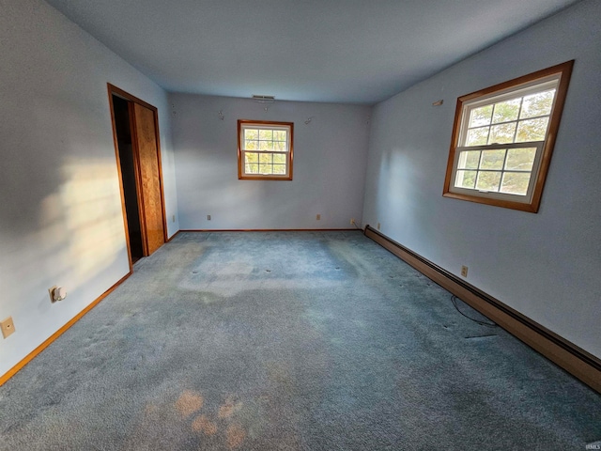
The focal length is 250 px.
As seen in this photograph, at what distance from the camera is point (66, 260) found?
206cm

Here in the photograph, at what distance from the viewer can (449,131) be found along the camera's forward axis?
116 inches

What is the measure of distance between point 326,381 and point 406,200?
9.73 feet

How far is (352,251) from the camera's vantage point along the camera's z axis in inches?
161

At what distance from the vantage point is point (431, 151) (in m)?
3.24

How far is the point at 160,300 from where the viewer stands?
8.23ft

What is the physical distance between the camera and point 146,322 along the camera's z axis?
215 centimetres

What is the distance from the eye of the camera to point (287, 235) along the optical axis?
16.0ft

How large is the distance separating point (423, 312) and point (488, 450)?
4.07ft

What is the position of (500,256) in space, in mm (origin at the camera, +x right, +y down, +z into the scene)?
(1831, 280, 2311)

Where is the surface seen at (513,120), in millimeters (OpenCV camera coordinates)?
(1908, -939, 2260)

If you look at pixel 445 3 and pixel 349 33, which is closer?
pixel 445 3

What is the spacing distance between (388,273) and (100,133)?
355 centimetres

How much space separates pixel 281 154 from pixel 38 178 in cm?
359

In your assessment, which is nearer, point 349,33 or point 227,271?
point 349,33

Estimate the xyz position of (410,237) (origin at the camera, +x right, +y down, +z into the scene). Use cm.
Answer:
(161, 17, 369)

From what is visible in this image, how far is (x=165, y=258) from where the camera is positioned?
356 cm

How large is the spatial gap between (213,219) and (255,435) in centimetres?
412

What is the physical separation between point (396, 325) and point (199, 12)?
3012 millimetres

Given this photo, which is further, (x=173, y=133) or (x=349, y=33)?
(x=173, y=133)

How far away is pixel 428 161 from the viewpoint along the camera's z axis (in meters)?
3.29

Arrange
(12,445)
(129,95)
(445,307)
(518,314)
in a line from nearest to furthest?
(12,445), (518,314), (445,307), (129,95)

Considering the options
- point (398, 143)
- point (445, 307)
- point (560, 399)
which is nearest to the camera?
point (560, 399)
